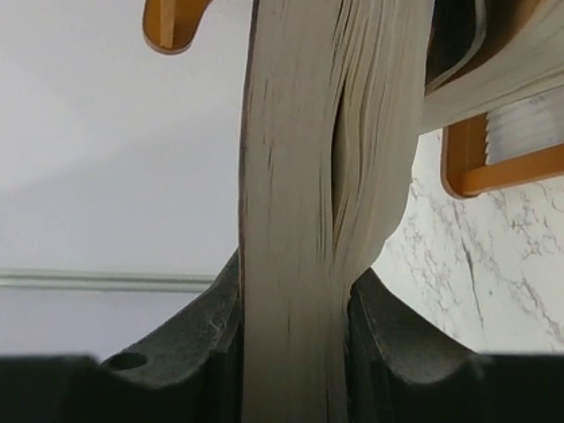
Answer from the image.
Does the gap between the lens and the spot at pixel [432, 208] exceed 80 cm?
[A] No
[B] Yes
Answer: A
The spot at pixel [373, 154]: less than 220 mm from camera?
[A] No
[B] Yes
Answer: B
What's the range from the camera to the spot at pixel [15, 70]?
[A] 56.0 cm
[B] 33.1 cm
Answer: A
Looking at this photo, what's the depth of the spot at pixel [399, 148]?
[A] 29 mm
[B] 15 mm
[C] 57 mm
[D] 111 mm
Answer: D
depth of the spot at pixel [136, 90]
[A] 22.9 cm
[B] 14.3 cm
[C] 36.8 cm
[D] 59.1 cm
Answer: D
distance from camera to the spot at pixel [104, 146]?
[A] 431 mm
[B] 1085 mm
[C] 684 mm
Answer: C
